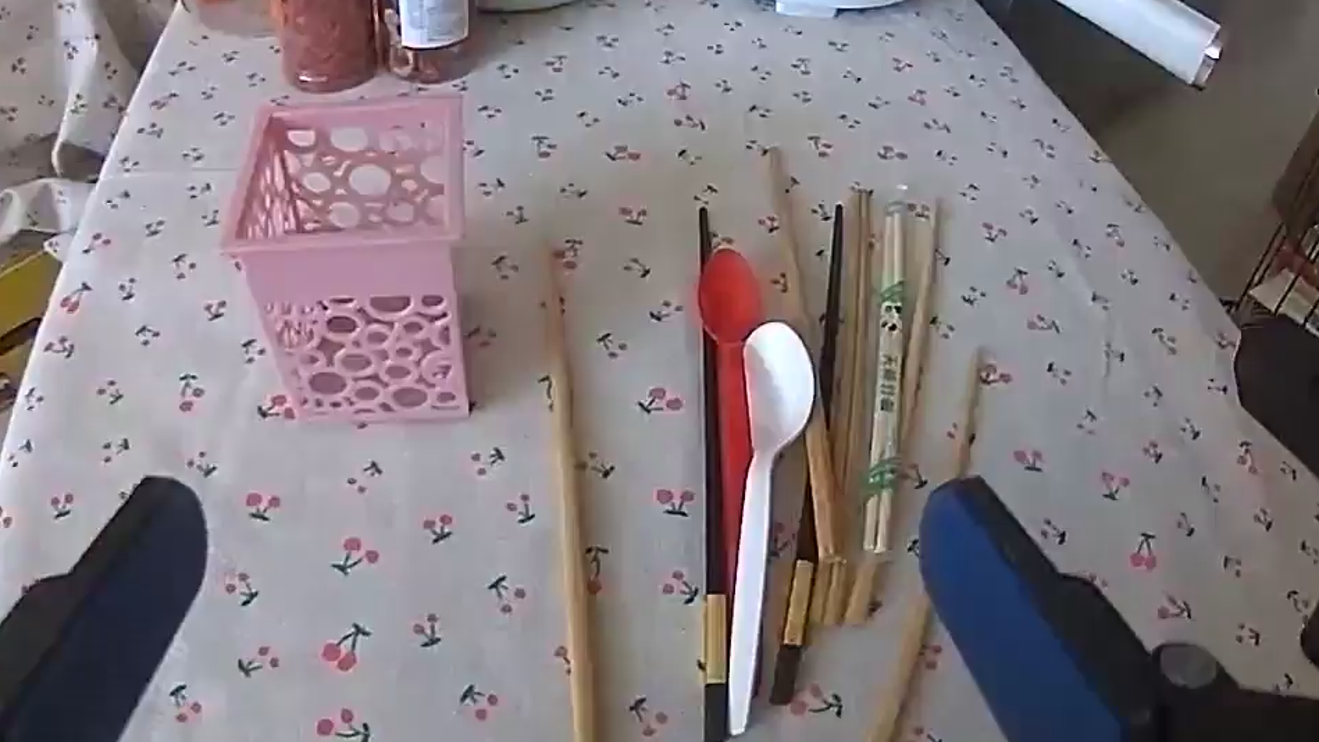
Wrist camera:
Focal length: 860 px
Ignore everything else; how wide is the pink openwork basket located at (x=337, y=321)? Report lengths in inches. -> Roughly 2.6 in.
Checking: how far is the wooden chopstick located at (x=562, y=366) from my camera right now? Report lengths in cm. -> Roughly 33.8 cm.
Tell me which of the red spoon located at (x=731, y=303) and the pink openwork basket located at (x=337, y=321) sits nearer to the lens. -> The pink openwork basket.
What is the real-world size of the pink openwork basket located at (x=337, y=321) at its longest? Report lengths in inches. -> Roughly 4.6 in.
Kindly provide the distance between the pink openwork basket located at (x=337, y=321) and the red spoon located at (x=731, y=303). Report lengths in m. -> Roughly 0.161 m.
